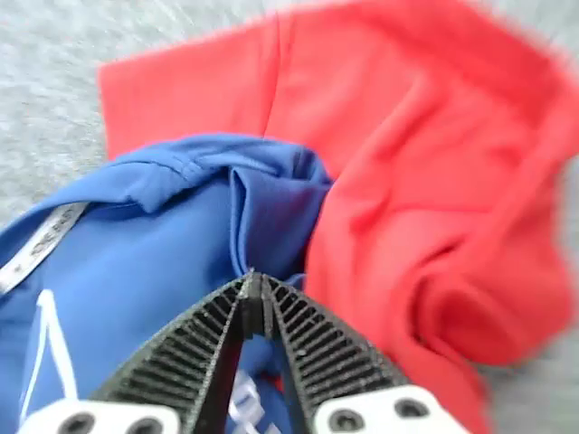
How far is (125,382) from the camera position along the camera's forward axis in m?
0.08

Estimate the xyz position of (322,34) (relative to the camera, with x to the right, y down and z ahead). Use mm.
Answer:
(19, -104, 231)

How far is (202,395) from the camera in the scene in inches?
3.15

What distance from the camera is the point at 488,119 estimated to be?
0.713ft

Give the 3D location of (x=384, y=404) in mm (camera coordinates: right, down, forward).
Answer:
(17, 34, 74)

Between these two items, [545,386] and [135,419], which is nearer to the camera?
[135,419]

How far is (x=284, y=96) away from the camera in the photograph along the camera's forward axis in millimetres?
228

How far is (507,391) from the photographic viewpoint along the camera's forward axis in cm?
19.2

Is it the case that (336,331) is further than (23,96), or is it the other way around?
(23,96)

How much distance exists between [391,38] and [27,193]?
0.22 m

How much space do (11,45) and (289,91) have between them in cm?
17.3

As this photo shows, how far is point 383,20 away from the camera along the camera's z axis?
0.723ft

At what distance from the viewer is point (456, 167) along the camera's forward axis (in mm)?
210

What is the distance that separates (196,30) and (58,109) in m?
0.09

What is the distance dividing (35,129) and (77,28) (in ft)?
0.22

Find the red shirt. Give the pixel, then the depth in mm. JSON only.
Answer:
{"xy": [407, 181], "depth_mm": 209}

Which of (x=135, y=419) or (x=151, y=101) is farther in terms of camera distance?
(x=151, y=101)

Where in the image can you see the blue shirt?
[137, 254]

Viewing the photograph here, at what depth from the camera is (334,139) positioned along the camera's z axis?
0.22 metres
